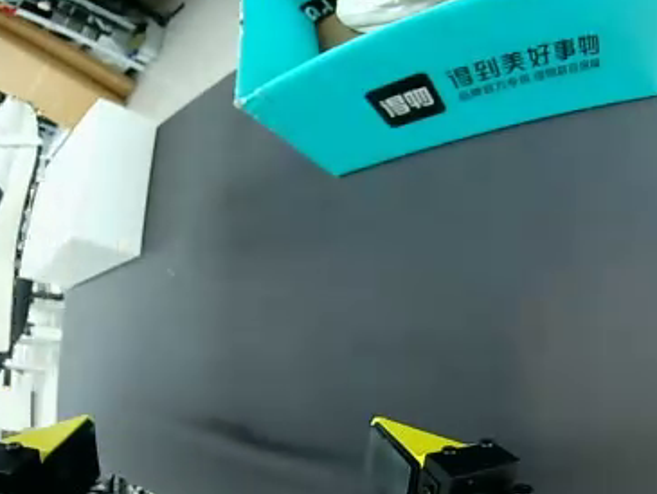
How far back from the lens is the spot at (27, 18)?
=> 2031 mm
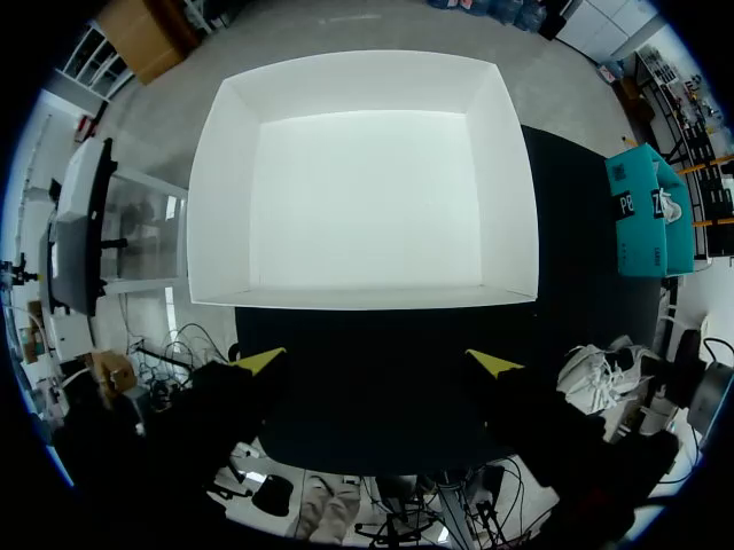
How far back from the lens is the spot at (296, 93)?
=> 288 mm
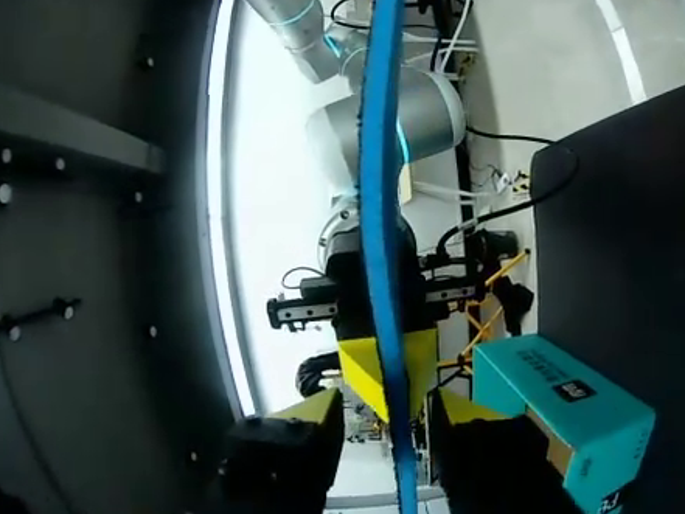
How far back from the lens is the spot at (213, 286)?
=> 2906 mm
